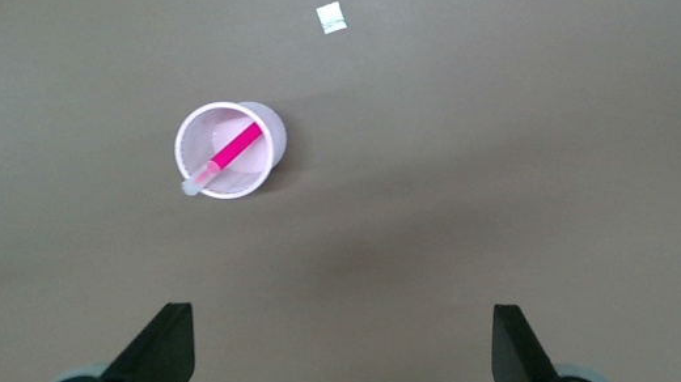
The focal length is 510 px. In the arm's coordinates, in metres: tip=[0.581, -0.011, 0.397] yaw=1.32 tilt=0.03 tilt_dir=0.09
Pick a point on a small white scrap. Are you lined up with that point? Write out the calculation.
Small white scrap: pixel (331, 18)
Spot straight below the gripper: (364, 138)
Offset right in the image ≈ -0.032 m
Offset up in the image ≈ 0.131 m
Image right, in the arm's axes = (cos(yaw), sin(yaw)) = (cos(1.32), sin(1.32)) = (0.248, 0.969)
Image up, in the arm's axes = (-sin(yaw), cos(yaw)) = (-0.969, 0.248)
Move = offset right × image right + offset up × image up = -0.032 × (0.248, 0.969) + 0.131 × (-0.969, 0.248) = (-0.135, 0.001) m
Target = tip + move = (0.581, -0.011) + (-0.135, 0.001) = (0.446, -0.010) m
Distance to move = √((-0.135)² + 0.001²) = 0.135 m
Lined up (within 0.02 m)? 0.135 ≥ 0.02, so no
